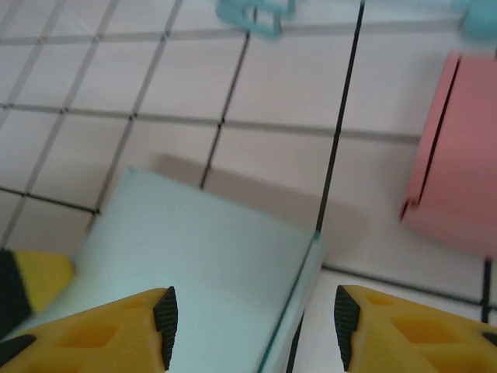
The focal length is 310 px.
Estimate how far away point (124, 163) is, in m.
0.289
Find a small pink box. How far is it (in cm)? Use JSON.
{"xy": [451, 196], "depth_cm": 15.6}
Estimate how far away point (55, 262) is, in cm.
17.9
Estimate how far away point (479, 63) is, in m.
0.176
